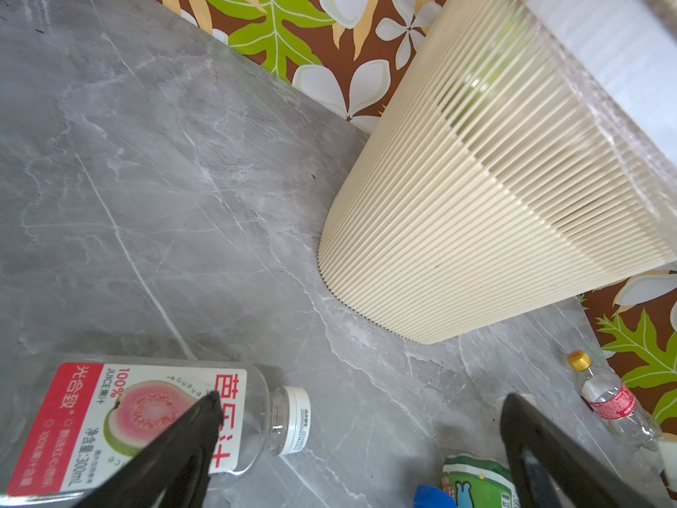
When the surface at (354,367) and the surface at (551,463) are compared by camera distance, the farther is the surface at (354,367).
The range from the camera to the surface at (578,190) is 14.7 centimetres.
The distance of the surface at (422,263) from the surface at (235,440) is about 17.0 centimetres.
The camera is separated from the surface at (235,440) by 17.2 centimetres.
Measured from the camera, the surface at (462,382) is 34.1 centimetres away.
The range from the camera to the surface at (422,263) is 22.9 centimetres.
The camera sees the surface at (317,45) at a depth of 45.8 centimetres.
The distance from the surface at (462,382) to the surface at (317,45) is 51.2 centimetres.
